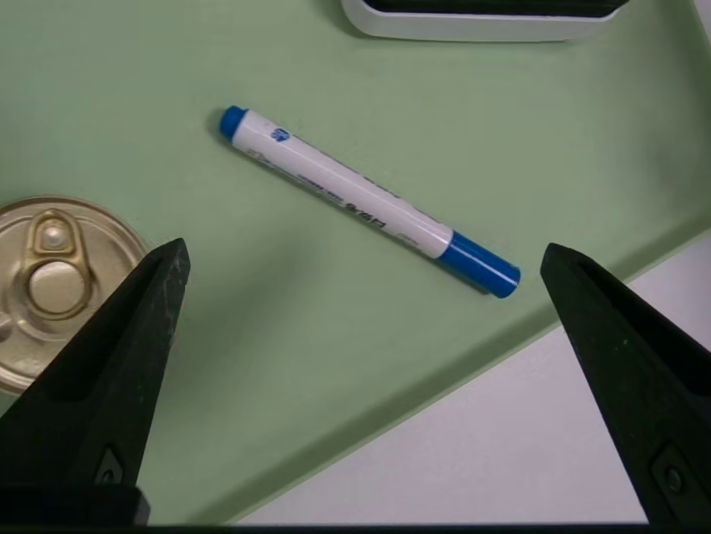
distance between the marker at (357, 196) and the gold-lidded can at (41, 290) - 120 millimetres
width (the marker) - 15 millimetres
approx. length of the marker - 144 millimetres
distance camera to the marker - 197 millimetres
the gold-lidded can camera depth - 156 millimetres
